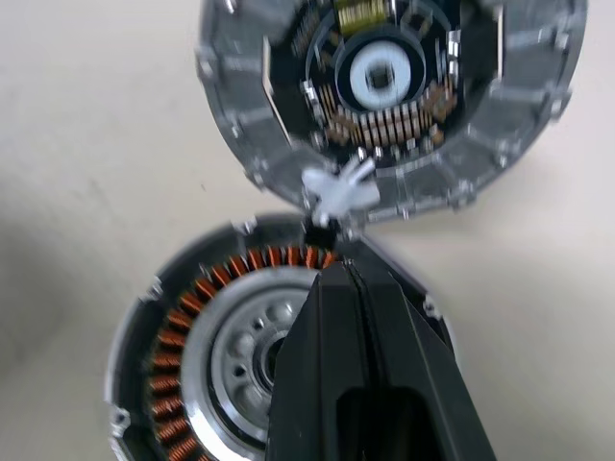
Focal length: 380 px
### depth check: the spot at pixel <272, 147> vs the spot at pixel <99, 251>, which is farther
spot at pixel <99, 251>

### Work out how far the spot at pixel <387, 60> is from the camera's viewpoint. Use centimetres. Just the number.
9.9

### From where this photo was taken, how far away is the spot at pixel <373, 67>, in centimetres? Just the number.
10.0

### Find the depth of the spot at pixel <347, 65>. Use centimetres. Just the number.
10.0

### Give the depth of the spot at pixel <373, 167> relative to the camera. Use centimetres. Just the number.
11.4

